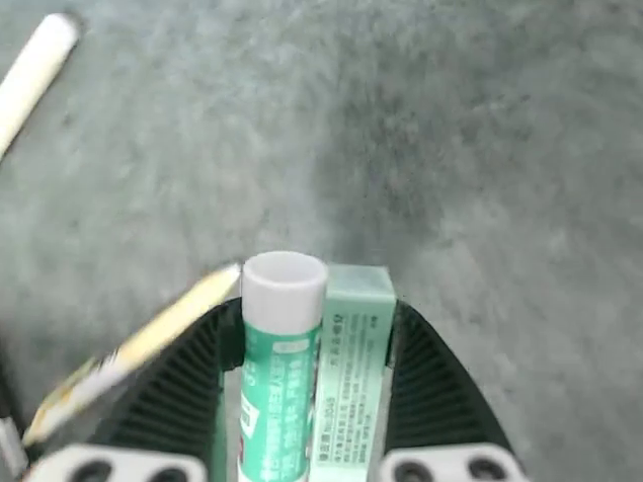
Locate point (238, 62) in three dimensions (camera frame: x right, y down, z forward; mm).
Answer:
(-31, -67, 173)

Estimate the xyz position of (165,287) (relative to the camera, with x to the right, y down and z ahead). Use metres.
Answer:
(-0.067, 0.020, 0.198)

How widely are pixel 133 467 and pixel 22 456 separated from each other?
0.204 metres

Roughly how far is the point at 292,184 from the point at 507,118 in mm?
86

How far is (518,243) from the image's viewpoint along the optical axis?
0.600 feet

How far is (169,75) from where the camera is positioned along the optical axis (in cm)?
17.6

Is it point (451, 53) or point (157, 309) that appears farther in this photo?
point (157, 309)

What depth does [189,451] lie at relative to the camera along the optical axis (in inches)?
3.17

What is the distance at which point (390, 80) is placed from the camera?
0.560 feet

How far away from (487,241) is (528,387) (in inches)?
2.74

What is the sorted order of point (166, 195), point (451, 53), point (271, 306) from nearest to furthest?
point (271, 306), point (451, 53), point (166, 195)

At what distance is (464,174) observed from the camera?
17.8cm

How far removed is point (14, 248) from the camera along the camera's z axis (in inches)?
7.82

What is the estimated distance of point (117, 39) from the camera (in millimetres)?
173

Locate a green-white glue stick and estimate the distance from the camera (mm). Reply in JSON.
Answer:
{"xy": [273, 382], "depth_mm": 124}

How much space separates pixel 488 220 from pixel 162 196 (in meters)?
0.132

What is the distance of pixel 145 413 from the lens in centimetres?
8.7

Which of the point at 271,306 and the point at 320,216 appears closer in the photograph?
the point at 271,306
